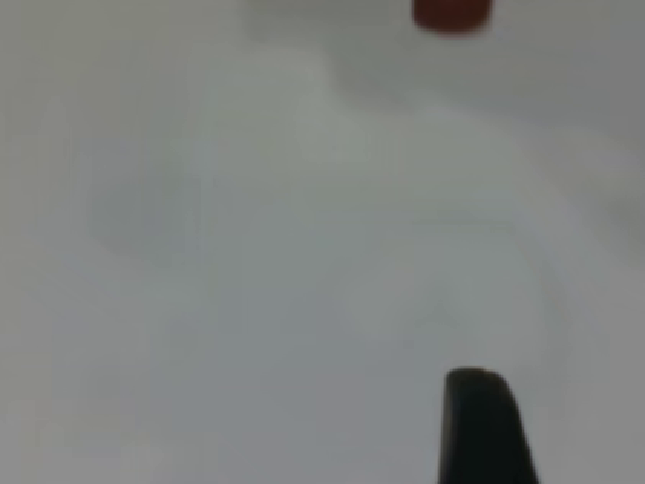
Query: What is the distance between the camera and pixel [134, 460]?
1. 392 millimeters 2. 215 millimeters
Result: 1
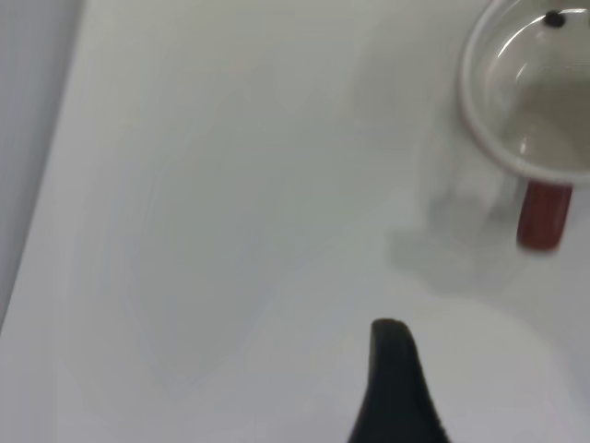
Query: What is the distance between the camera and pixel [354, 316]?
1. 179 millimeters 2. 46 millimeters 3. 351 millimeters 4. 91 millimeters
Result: 3
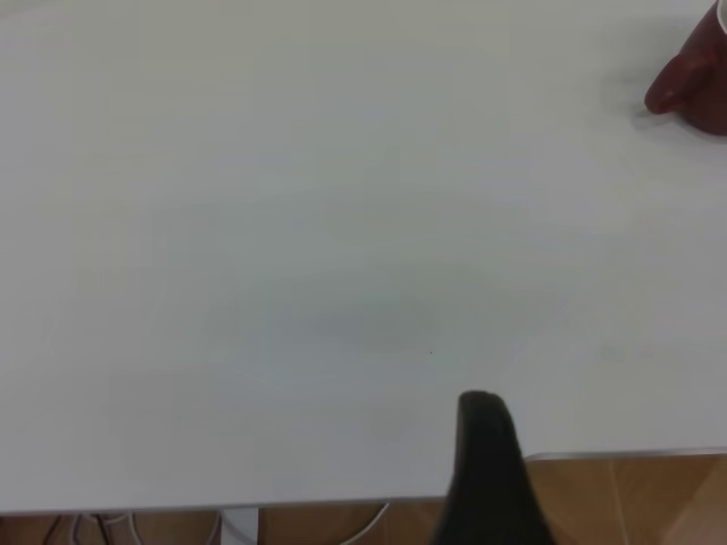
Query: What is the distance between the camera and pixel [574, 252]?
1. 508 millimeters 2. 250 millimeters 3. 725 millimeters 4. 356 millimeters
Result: 1
